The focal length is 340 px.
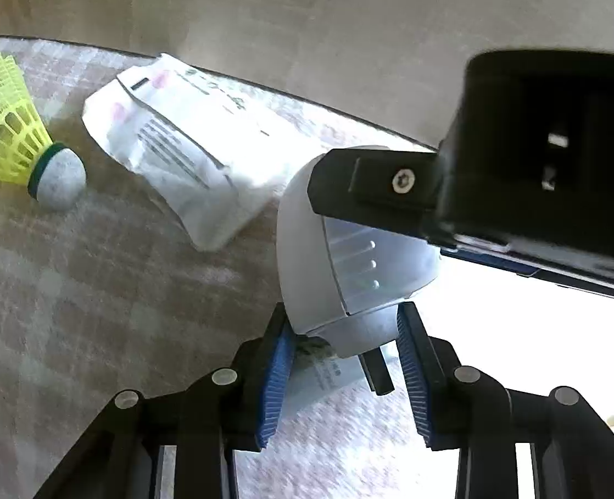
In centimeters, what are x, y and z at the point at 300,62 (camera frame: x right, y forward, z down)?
(-0.4, 12.7, -7.8)

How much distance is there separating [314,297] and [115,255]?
3.24 inches

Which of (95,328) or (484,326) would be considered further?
(484,326)

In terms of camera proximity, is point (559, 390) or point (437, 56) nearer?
point (559, 390)

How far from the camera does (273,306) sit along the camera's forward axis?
12.7cm

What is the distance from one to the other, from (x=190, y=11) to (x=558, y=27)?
0.499 feet

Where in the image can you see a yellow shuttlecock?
(1,130)

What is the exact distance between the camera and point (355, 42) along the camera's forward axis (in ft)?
0.373

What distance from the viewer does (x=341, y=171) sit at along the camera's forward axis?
77 millimetres

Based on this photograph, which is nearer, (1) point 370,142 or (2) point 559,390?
(2) point 559,390

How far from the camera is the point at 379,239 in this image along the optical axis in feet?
0.270

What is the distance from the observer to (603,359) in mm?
165

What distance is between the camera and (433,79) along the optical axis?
0.123 meters

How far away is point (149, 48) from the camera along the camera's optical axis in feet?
0.428

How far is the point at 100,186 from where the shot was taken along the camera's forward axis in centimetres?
12.1

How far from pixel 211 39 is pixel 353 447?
0.590 ft

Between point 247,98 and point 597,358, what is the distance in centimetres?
27.7

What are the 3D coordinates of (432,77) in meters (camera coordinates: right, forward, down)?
(0.052, 0.122, -0.073)

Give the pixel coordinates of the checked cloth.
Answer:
(50,317)

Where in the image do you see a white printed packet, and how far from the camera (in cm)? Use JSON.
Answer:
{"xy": [188, 147], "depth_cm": 13.0}
